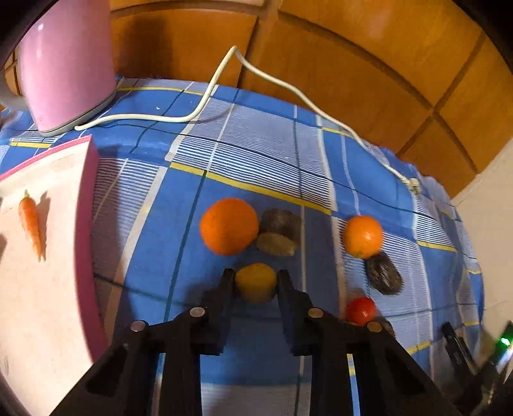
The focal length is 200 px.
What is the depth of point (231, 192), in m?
0.17
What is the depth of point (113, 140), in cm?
15.5
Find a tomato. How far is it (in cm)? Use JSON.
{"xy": [361, 310], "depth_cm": 12.9}
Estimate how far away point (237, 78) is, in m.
0.28
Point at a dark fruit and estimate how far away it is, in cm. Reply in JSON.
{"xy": [384, 277], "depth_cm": 14.4}
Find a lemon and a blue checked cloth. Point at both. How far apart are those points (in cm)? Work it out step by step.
Lemon: at (256, 282), depth ~ 10.8 cm
Blue checked cloth: at (167, 262), depth ~ 12.2 cm
Gap across the image ~ 6.0 cm
Depth gap = 12.2 - 10.8 = 1.4 cm
Straight-line distance = sqrt(gap across the image**2 + depth gap**2) = sqrt(6.0**2 + 1.4**2) = 6.2 cm
